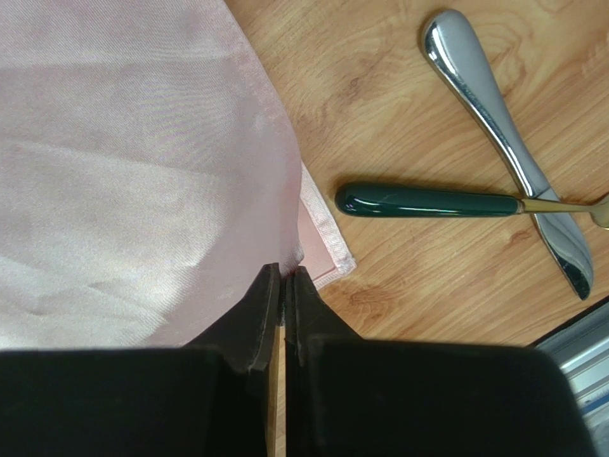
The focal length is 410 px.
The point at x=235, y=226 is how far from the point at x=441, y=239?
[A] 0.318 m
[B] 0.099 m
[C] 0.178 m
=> [B] 0.099 m
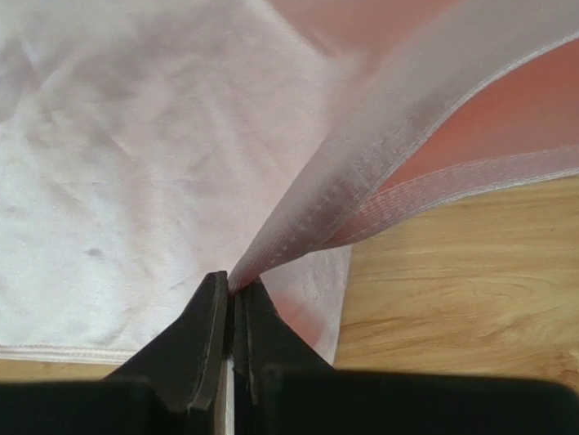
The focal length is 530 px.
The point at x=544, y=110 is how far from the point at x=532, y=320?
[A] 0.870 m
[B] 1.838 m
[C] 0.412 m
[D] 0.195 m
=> [D] 0.195 m
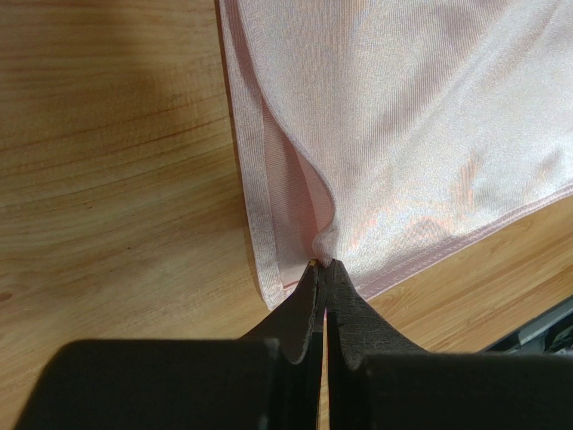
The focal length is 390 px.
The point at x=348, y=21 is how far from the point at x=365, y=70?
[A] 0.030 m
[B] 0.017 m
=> [B] 0.017 m
